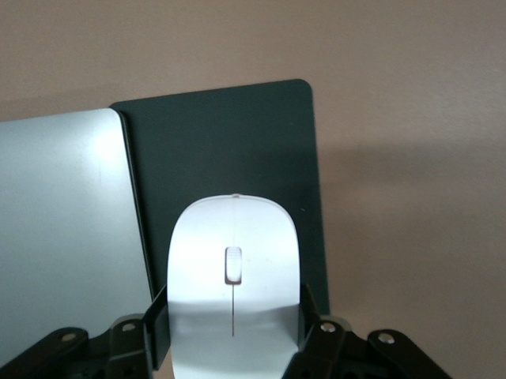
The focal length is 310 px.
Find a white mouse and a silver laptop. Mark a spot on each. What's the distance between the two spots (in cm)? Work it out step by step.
White mouse: pixel (234, 275), depth ≈ 13.0 cm
Silver laptop: pixel (73, 264), depth ≈ 25.0 cm
Difference across the image ≈ 14.3 cm
Depth difference = 25.0 - 13.0 = 12.0 cm
Distance = √(difference across the image² + depth difference²) = √(14.3² + 12.0²) = 18.7 cm
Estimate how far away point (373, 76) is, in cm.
23.0
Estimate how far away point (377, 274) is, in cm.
25.2
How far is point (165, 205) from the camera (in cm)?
24.9
